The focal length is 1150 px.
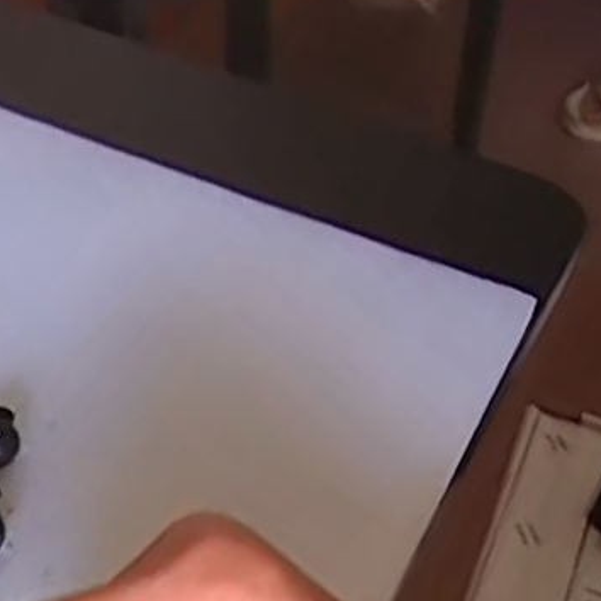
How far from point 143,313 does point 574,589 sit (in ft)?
1.33

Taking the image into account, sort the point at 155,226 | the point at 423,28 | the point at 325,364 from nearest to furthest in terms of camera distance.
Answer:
the point at 325,364
the point at 155,226
the point at 423,28

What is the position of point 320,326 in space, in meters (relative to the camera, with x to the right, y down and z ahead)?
(0.007, 0.009, 0.390)

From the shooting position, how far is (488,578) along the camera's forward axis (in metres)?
0.69

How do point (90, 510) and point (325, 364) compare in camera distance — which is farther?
point (325, 364)

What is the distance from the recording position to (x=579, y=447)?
0.76 metres

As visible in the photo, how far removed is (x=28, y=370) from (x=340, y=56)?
994 millimetres

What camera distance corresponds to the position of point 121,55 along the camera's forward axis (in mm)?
555

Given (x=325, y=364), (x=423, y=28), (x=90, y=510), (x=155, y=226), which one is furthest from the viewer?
(x=423, y=28)

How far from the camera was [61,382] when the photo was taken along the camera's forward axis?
15.14 inches

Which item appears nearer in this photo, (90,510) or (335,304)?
(90,510)

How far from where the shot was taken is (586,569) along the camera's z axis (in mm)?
700

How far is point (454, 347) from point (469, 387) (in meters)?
0.02

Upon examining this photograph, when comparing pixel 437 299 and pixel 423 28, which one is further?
pixel 423 28

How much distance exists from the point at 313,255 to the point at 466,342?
0.06 meters

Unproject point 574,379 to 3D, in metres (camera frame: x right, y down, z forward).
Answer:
(0.420, 0.121, 1.767)

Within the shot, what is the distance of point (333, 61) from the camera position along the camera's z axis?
1330 mm

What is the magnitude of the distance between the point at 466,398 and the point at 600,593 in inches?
13.92

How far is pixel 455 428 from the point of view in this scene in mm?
385

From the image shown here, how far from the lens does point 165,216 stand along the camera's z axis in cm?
43.3

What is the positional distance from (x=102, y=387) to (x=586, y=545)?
429 millimetres

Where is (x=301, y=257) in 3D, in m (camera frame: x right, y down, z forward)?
(0.000, -0.016, 0.418)

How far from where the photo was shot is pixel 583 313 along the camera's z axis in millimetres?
1655
